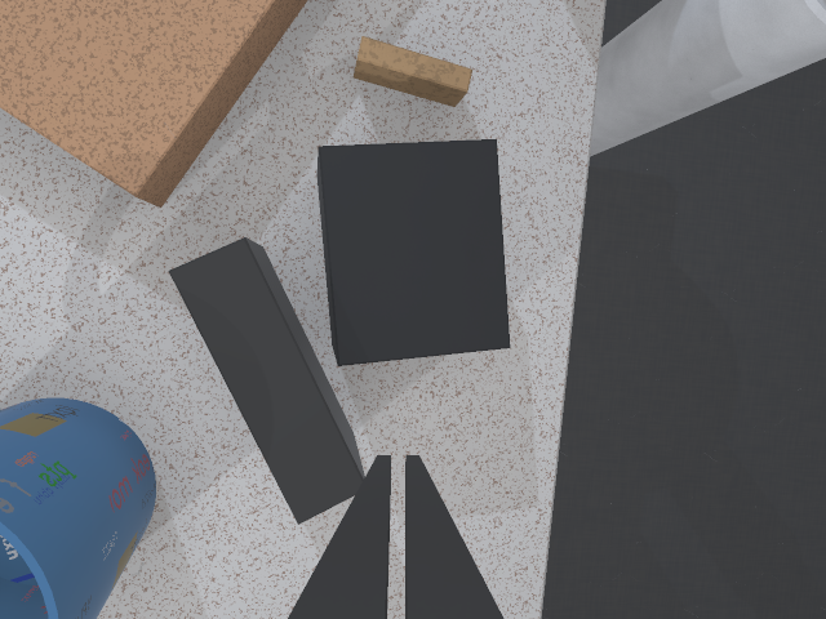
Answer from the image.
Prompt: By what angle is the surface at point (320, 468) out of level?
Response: 0 deg

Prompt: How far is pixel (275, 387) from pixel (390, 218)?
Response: 77 mm

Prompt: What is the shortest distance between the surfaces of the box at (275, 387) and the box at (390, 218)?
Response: 9 mm

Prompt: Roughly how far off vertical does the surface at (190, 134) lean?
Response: 0 deg

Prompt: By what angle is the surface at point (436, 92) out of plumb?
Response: 0 deg

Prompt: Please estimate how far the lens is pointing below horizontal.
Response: 79 deg

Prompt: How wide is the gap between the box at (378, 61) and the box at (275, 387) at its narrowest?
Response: 94 mm

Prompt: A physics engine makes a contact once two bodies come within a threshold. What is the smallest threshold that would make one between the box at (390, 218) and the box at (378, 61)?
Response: 31 mm

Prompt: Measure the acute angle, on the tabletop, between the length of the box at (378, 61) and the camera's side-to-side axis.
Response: 13 deg

